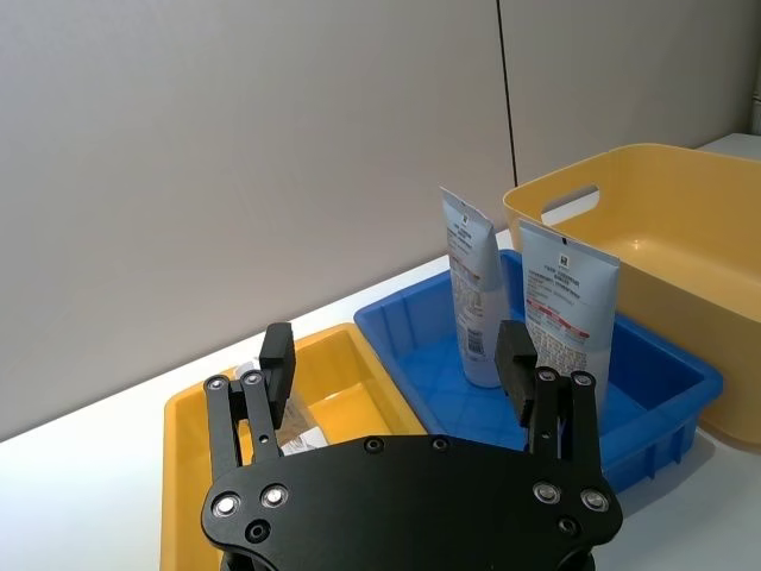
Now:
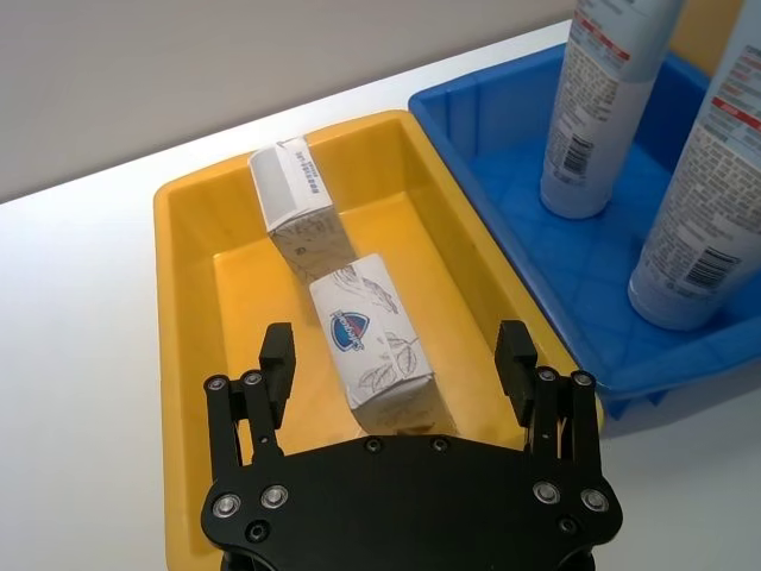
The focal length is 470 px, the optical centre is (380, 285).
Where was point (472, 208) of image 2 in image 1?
[397, 388]
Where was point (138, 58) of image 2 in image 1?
[159, 306]
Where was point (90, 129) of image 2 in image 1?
[118, 360]
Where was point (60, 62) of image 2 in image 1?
[103, 316]
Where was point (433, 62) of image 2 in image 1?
[383, 281]
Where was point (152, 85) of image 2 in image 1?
[168, 323]
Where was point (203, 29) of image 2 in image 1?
[207, 281]
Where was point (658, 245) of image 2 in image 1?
hidden
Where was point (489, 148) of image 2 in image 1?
[424, 341]
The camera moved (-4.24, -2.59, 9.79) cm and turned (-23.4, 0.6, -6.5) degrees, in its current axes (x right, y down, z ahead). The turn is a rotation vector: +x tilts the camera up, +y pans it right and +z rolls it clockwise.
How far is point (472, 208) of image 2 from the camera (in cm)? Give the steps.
Same point in image 1: (397, 388)
Lens distortion: small
Corrected for the turn = (397, 388) rotated by (23.4, -0.6, 6.5) degrees = (391, 195)
Shift in x = 391 - 472 = -81 px
Pixels from centre = 391 - 380 = 11 px
Depth = (focal length * move right - pixels from centre * move ahead) / shift = (470 * (-4.24) - 11 * 9.79) / (-81) = (-1992.8 - 107.69) / (-81) = -2100.49 / (-81) = 25.9 cm
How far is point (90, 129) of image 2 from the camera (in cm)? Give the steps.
Same point in image 1: (118, 360)
Lens distortion: small
Corrected for the turn = (118, 360) rotated by (23.4, -0.6, 6.5) degrees = (107, 133)
Shift in x = 107 - 90 = 17 px
Pixels from centre = 107 - 380 = -273 px
Depth = (focal length * move right - pixels from centre * move ahead) / shift = (470 * (-4.24) - (-273) * 9.79) / 17 = (-1992.8 - (-2672.67)) / 17 = 679.87 / 17 = 40.0 cm
